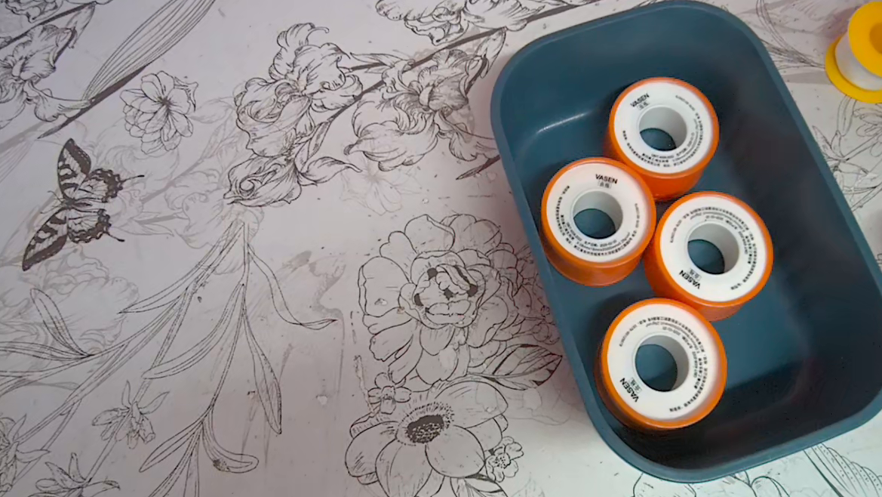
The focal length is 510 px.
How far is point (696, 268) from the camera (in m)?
0.303
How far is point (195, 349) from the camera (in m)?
0.324
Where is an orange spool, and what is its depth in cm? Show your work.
Position in the image: (665, 105)
Opposite edges: (622, 93), (703, 169)
Apparent size = √((703 − 622)² + (169 − 93)²) = 111 px
Actual size ≈ 7.1 cm
Depth = focal length × actual size / apparent size = 510 × 7.1 / 111 = 32.6 cm
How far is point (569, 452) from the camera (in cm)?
30.3
